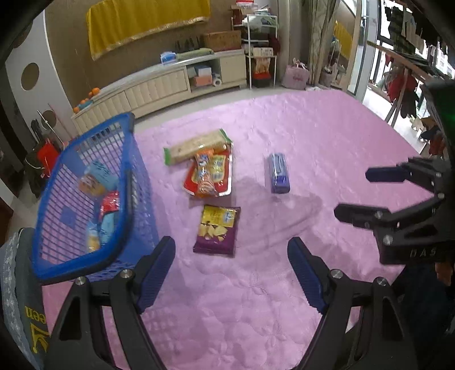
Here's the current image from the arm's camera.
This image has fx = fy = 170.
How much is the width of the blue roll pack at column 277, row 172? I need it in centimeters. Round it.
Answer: 3 cm.
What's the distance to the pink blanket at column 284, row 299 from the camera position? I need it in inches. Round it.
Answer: 7 in.
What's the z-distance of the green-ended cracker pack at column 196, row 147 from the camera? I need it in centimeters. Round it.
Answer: 32 cm.
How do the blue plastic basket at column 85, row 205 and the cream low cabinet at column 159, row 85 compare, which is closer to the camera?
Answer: The blue plastic basket.
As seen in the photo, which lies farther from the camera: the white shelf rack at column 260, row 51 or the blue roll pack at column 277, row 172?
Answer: The white shelf rack.
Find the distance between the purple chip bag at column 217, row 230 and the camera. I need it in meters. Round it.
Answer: 0.24 m.
